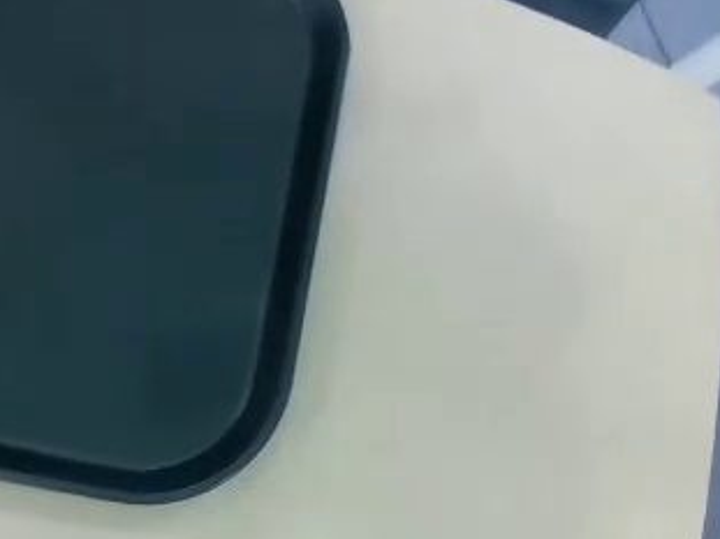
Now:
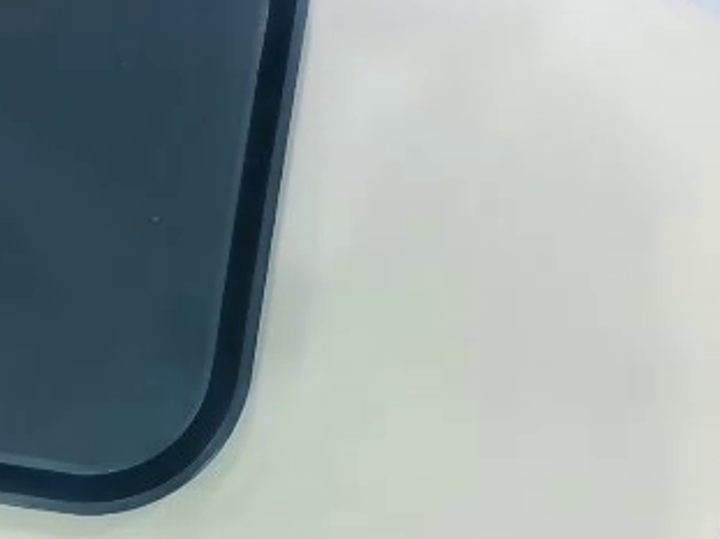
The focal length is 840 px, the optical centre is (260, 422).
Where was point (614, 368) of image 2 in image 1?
[602, 395]
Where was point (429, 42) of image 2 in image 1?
[446, 98]
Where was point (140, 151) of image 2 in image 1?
[191, 177]
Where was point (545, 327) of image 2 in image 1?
[542, 355]
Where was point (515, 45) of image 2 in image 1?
[519, 105]
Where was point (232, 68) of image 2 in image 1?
[276, 109]
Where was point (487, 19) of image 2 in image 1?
[496, 81]
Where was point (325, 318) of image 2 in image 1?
[351, 337]
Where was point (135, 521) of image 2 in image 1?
[173, 516]
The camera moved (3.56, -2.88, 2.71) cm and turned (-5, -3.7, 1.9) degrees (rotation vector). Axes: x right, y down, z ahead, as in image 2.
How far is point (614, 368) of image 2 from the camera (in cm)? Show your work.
In image 1: (602, 395)
Lens distortion: too large to triangulate
Depth: about 34.4 cm
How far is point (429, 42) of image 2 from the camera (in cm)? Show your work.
In image 1: (446, 98)
Lens distortion: too large to triangulate
Depth: about 32.8 cm
